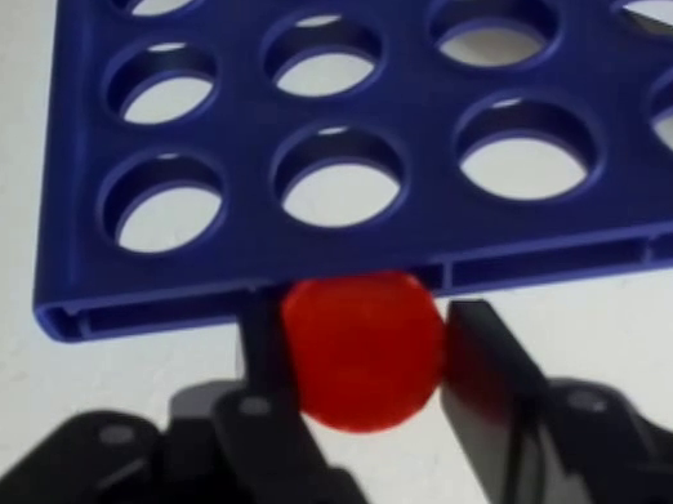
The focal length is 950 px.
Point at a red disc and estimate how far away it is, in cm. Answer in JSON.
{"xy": [362, 358], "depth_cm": 16.2}
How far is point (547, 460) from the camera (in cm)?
11.9
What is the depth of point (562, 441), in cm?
11.7
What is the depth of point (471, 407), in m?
0.154
